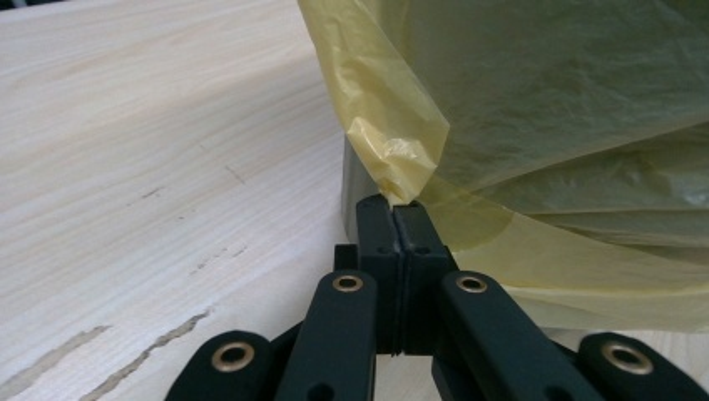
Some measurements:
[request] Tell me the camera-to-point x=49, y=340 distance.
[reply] approximately 0.151 metres
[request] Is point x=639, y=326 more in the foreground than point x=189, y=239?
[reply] yes
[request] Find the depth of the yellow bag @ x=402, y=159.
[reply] approximately 0.111 metres
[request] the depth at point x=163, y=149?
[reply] approximately 0.231 metres
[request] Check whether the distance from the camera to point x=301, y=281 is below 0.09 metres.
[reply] no
